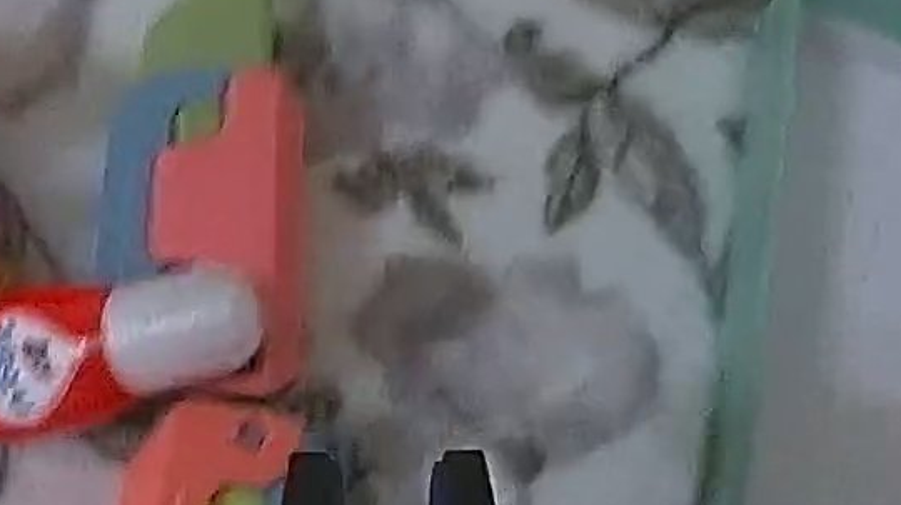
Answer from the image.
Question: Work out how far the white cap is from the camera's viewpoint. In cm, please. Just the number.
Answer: 16.8

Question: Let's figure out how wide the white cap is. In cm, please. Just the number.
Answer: 2.7

